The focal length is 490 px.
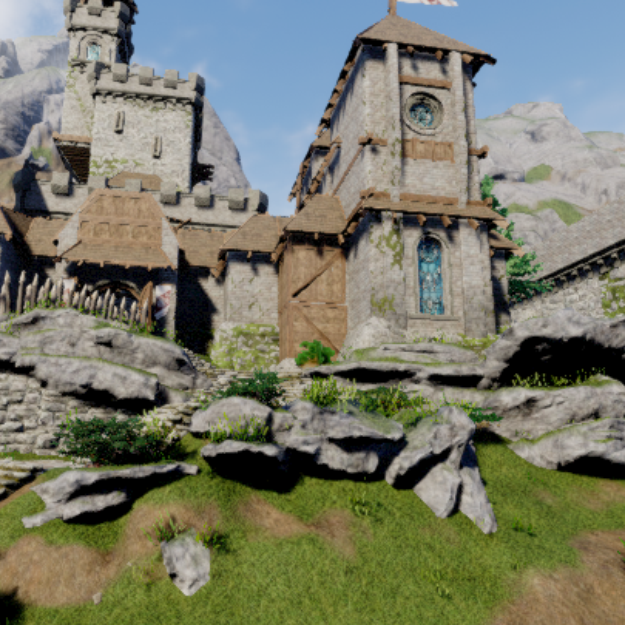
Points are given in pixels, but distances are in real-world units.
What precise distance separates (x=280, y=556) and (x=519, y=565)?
531 centimetres

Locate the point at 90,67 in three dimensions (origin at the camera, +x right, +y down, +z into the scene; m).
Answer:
(-22.74, -24.81, 49.96)

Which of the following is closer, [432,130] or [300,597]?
[300,597]

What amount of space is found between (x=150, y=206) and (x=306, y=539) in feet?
72.3

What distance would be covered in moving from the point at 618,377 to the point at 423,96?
16.0m

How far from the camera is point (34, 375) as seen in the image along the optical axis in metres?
16.3

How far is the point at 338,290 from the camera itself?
2574cm

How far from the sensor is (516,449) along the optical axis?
16948mm

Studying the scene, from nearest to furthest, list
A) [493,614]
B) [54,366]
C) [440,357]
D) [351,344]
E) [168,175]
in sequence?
1. [493,614]
2. [54,366]
3. [440,357]
4. [351,344]
5. [168,175]

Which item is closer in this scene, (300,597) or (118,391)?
(300,597)

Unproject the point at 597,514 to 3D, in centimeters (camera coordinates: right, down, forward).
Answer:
(795, 574, 1448)

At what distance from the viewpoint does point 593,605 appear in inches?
413

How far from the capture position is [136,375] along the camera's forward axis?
55.4ft

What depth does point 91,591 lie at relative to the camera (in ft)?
28.6

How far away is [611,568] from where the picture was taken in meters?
11.5

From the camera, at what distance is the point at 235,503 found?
11105 millimetres

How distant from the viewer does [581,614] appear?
1022 centimetres

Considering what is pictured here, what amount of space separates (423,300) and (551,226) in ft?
224

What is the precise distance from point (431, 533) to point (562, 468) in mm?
7142

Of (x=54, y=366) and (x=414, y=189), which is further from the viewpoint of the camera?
(x=414, y=189)

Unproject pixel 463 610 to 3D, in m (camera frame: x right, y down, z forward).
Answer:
(3.00, 6.01, 9.90)

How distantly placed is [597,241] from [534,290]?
6.23m

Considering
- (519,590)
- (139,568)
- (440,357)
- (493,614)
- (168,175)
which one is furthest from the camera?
(168,175)
